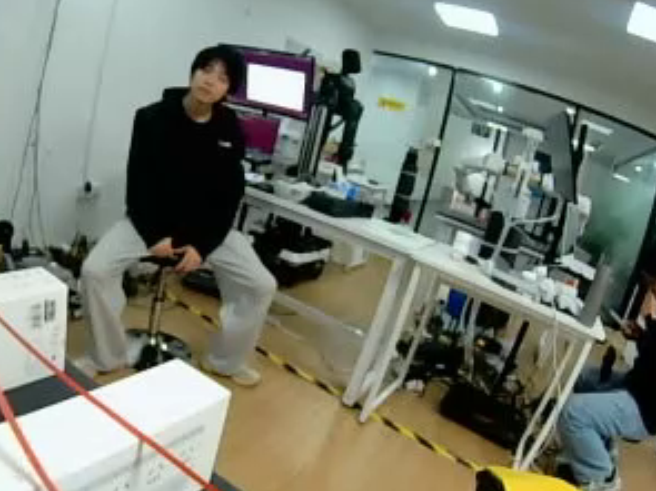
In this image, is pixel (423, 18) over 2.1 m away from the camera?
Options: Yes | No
Yes
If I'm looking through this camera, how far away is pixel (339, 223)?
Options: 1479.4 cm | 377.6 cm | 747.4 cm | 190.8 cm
190.8 cm
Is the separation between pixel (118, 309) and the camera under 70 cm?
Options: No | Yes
No
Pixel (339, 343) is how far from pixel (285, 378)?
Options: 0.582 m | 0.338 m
0.582 m
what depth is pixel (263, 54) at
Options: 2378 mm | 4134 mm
2378 mm
